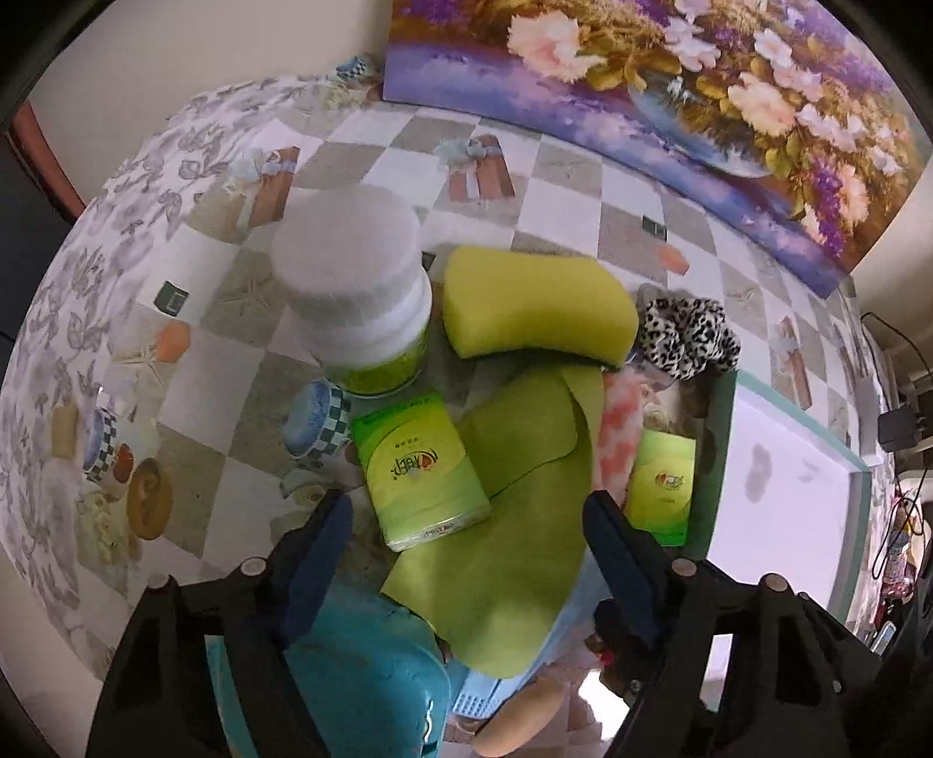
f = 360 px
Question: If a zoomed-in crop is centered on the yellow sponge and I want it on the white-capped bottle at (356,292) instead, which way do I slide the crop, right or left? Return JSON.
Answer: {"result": "left"}

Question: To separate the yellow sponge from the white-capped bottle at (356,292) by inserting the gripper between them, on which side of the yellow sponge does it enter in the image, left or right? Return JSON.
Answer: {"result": "left"}

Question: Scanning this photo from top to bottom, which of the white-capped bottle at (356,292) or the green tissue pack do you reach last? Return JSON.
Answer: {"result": "the green tissue pack"}

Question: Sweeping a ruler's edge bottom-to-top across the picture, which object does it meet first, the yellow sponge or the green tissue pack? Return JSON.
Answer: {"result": "the green tissue pack"}

